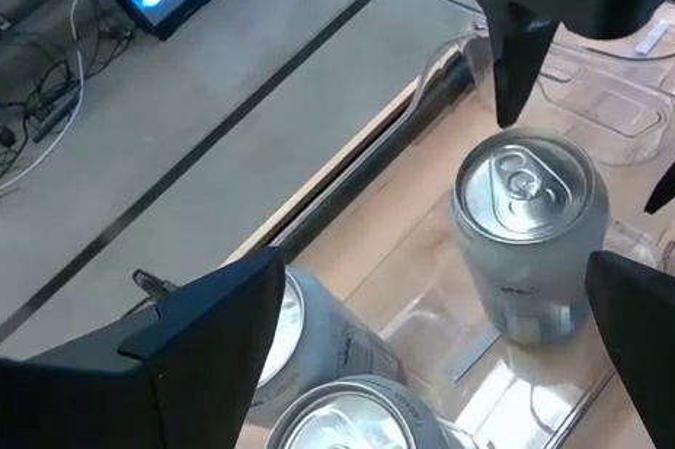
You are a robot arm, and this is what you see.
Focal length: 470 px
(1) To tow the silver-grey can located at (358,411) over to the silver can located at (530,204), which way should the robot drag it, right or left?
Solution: Right.
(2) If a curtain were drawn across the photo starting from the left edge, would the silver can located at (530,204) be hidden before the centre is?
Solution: No.
